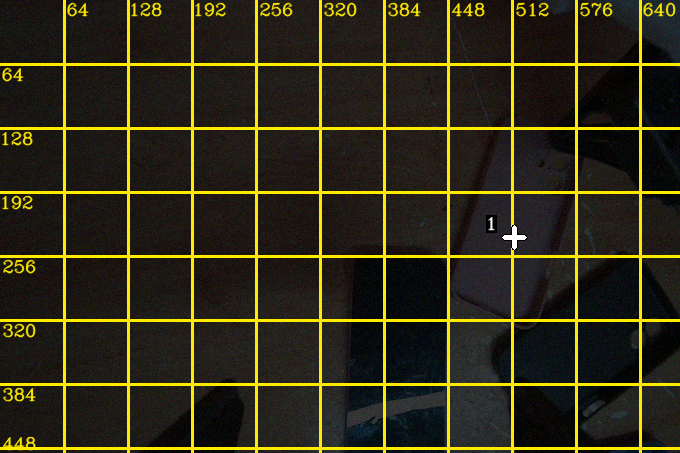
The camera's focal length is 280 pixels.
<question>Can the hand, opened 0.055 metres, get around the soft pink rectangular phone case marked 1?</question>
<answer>no</answer>
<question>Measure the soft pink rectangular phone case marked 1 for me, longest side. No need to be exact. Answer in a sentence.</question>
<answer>In the real world, the longest dimension of the soft pink rectangular phone case marked 1 is about 0.15 metres.</answer>
